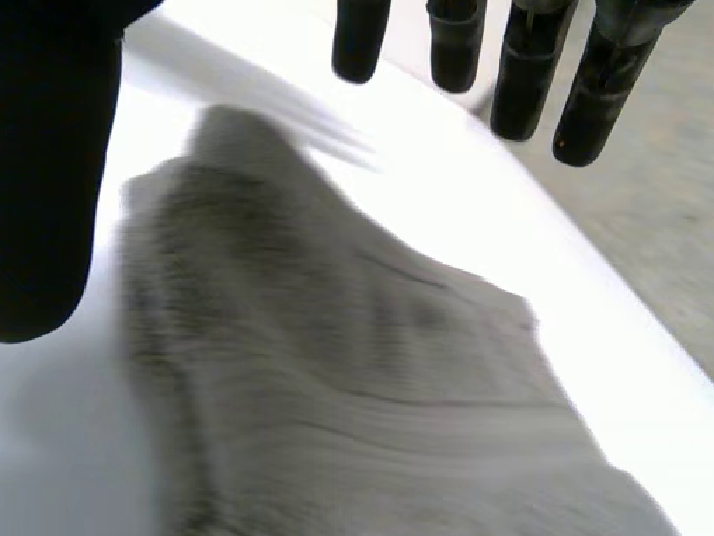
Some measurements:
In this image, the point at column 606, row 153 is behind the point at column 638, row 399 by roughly 30 cm.
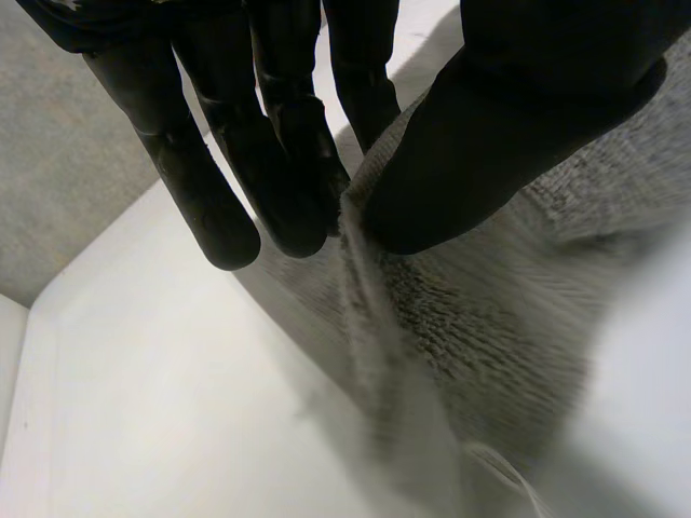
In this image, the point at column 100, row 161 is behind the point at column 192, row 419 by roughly 35 cm.
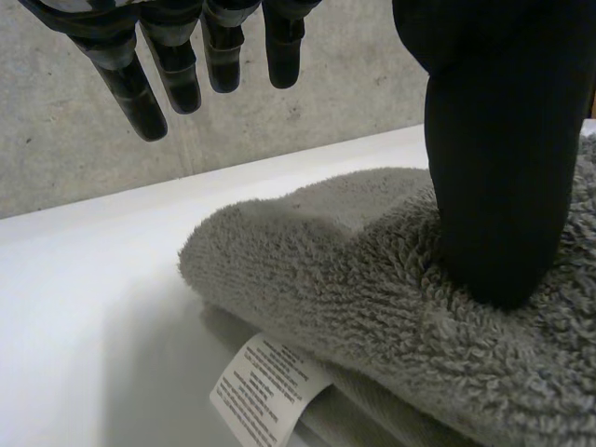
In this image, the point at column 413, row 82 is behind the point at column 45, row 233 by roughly 36 cm.
